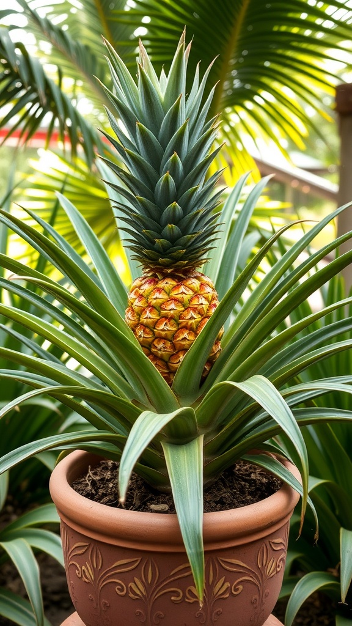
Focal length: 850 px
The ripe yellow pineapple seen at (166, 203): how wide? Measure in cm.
Roughly 11.6cm.
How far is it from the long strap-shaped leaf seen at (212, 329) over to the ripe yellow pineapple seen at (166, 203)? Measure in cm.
Roughly 17.3cm.
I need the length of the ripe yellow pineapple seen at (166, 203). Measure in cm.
Roughly 39.8cm.
